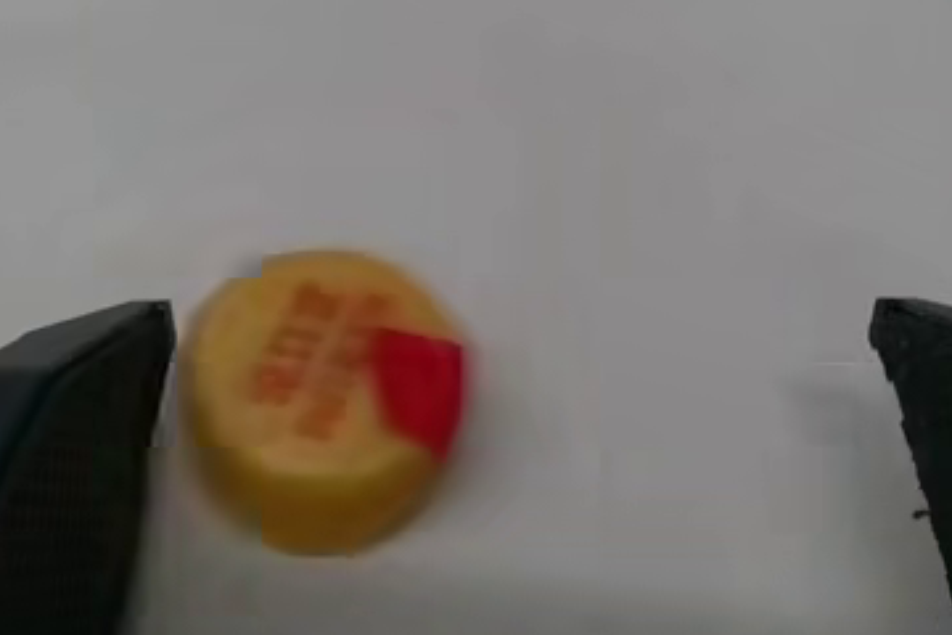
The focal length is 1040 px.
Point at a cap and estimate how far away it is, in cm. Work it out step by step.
Position in the image: (323, 395)
Opposite edges: (323, 250), (323, 554)
Size in the image = 554 - 250 = 304 px
Actual size ~ 2.9 cm
Distance from the camera = focal length * actual size / size in the image = 1040 * 2.9 / 304 = 9.9 cm
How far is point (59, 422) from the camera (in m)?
0.073
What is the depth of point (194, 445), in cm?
9.6
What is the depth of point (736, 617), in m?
0.095
